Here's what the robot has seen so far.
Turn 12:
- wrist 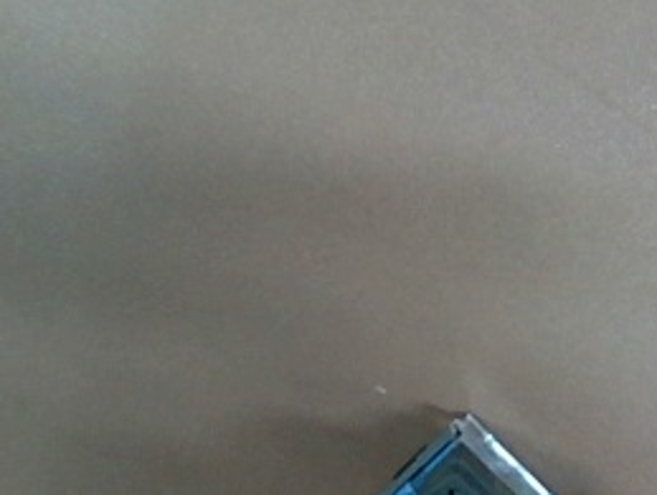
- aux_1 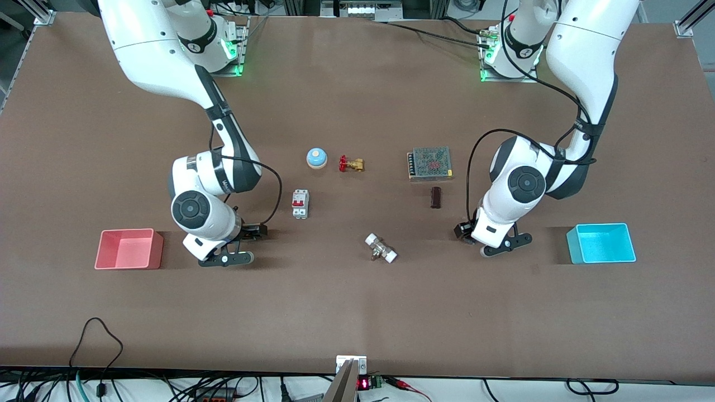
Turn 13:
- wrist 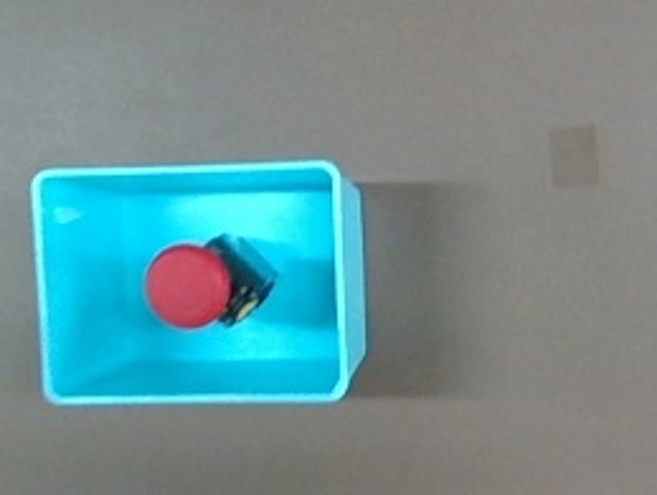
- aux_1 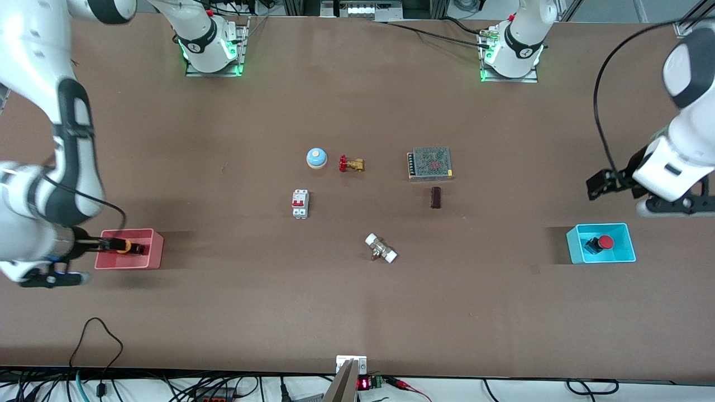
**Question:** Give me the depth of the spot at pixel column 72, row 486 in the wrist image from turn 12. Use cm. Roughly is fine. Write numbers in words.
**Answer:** twenty-two centimetres

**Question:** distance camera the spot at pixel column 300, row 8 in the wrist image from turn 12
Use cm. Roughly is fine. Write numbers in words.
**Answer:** twenty-one centimetres

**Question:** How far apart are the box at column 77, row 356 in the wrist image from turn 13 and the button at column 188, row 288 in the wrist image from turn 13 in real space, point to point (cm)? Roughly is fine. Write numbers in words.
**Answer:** nine centimetres

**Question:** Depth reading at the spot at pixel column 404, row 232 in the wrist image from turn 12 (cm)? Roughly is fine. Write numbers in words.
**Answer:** twenty centimetres

